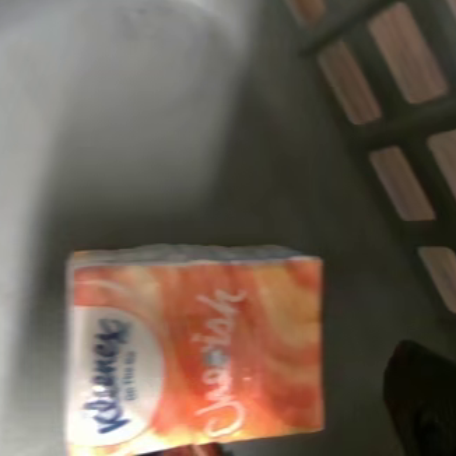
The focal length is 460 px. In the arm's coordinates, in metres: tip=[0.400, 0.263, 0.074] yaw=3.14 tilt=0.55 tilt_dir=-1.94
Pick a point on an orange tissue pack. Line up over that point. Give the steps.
Orange tissue pack: at (193, 351)
Where the gripper would land: (143, 338)
Error right in the image ≈ 0.014 m
Error up in the image ≈ -0.005 m
Image right, in the arm's axes = (cos(yaw), sin(yaw)) = (cos(3.14), sin(3.14)) = (-1.000, 0.002)
Image up, in the arm's axes = (-sin(yaw), cos(yaw)) = (-0.002, -1.000)
Move = error right * image right + error up * image up = 0.014 * (-1.000, 0.002) + (-0.005) * (-0.002, -1.000) = (-0.014, 0.005) m
Target = tip + move = (0.400, 0.263) + (-0.014, 0.005) = (0.386, 0.268) m
Distance to move = sqrt((-0.014)^2 + 0.005^2) = 0.015 m
Lined up before the move (within 0.02 m)? 0.015 < 0.02, so yes
